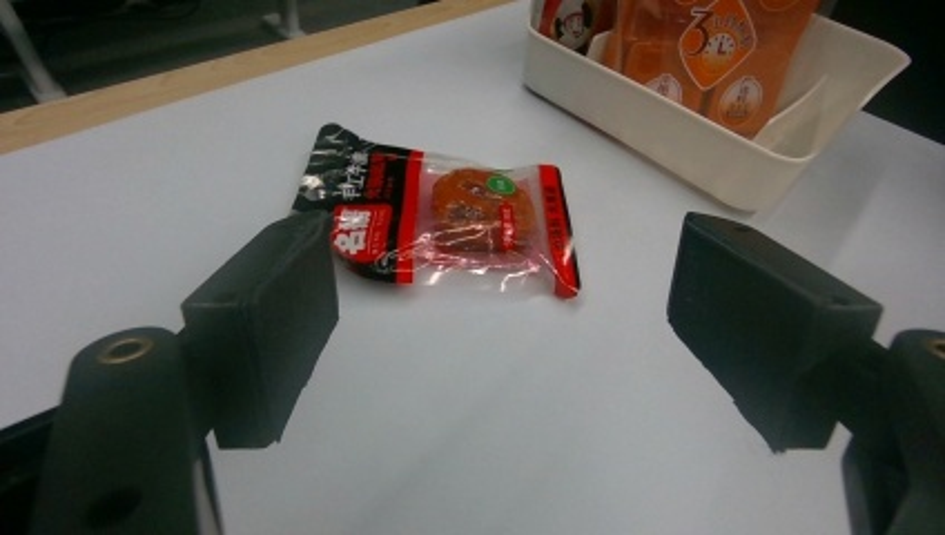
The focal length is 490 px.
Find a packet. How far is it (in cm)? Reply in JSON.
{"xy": [442, 217], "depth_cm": 26.3}
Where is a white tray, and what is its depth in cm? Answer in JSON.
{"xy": [743, 170], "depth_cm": 30.5}
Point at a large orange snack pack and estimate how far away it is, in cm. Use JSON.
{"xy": [703, 50], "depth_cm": 33.3}
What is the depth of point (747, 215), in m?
0.335
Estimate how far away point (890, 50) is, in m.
0.329
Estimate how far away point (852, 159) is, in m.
0.405
